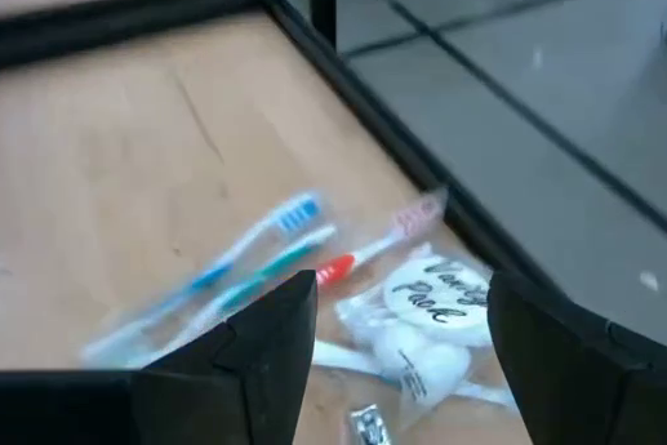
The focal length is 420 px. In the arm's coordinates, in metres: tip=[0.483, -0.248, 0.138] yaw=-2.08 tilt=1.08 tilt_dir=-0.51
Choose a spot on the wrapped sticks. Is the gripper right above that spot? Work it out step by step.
Wrapped sticks: pixel (223, 271)
Spot straight below the gripper: (379, 415)
Gap right in the image ≈ -0.090 m
Gap up in the image ≈ 0.078 m
Image right, in the arm's axes = (cos(yaw), sin(yaw)) = (cos(-2.08), sin(-2.08)) = (-0.487, -0.873)
Image up, in the arm's axes = (-sin(yaw), cos(yaw)) = (0.873, -0.487)
Move = gap right × image right + gap up × image up = -0.090 × (-0.487, -0.873) + 0.078 × (0.873, -0.487) = (0.112, 0.041) m
New position = tip + move = (0.483, -0.248) + (0.112, 0.041) = (0.595, -0.207) m
Distance to move = √(0.112² + 0.041²) = 0.119 m
Lined up (within 0.02 m)? 0.119 ≥ 0.02, so no
